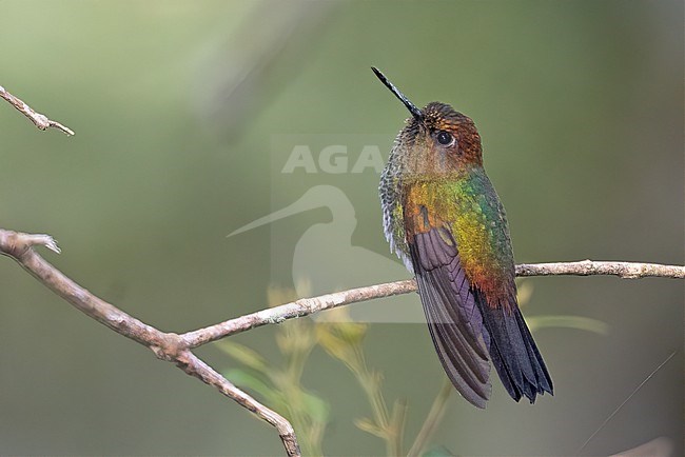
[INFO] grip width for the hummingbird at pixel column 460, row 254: 3.0 centimeters
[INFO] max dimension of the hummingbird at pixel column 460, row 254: 10.2 centimeters
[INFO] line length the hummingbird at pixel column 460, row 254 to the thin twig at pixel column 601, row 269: 4.3 centimeters
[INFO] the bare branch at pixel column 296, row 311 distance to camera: 28.7 centimeters
